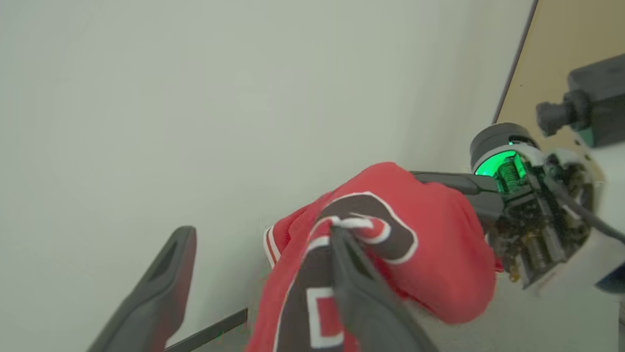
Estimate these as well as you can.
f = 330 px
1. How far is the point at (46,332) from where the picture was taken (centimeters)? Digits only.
44.1
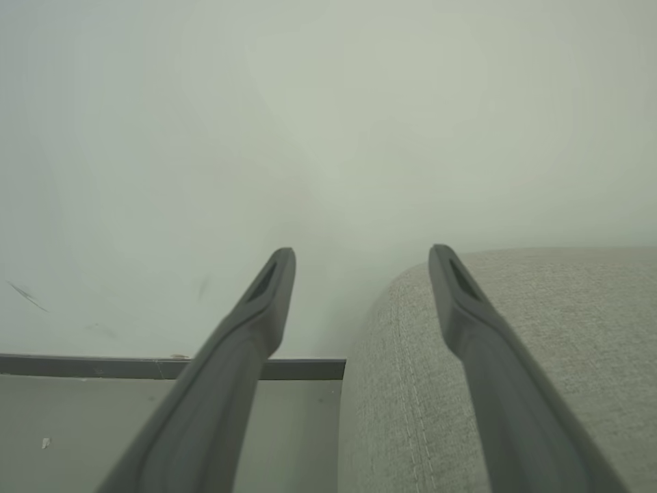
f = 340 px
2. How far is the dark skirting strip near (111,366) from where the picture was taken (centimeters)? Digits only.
54.8
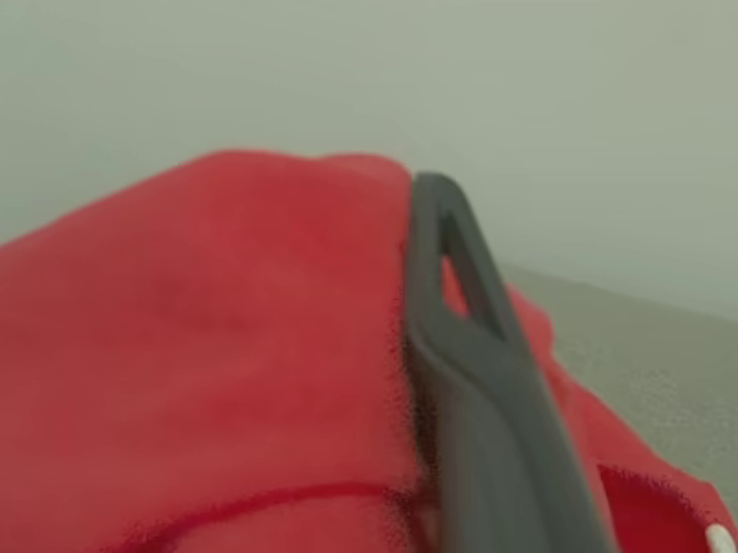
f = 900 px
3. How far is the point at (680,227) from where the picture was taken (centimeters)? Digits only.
66.9
